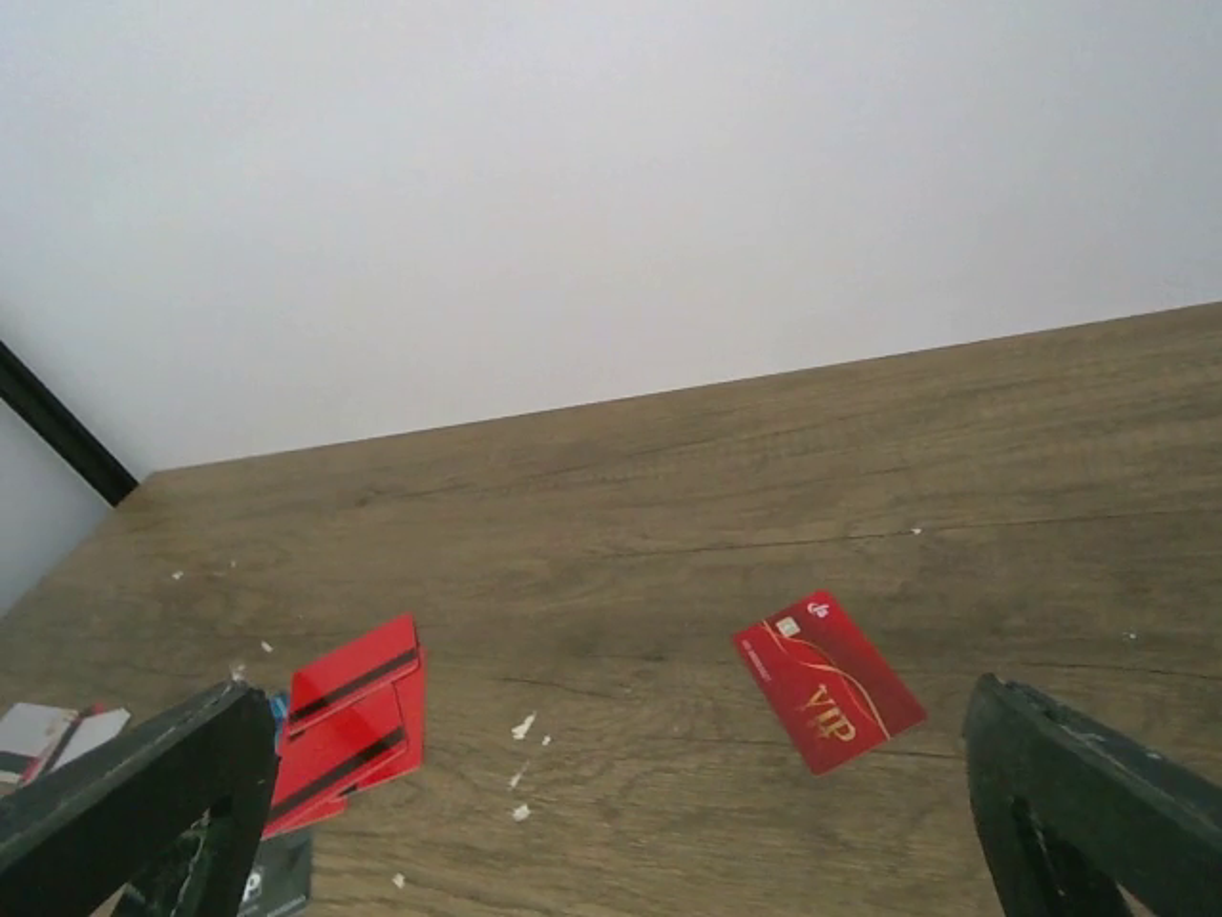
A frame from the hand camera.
Measured across, the red VIP card at 837,698 comes to 0.054 m.
